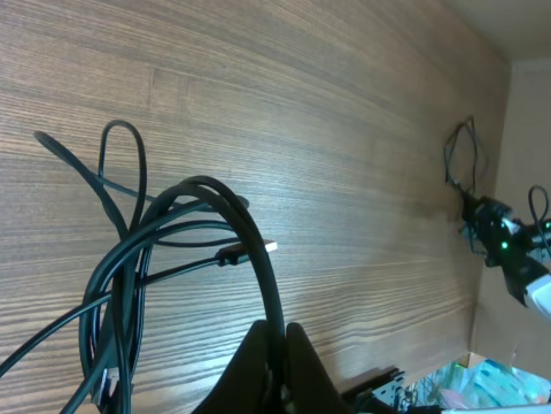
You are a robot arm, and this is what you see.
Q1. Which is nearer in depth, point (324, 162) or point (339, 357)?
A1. point (324, 162)

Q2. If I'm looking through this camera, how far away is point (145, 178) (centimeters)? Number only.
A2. 37.1

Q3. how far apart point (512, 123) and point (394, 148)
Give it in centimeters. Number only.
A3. 52.2

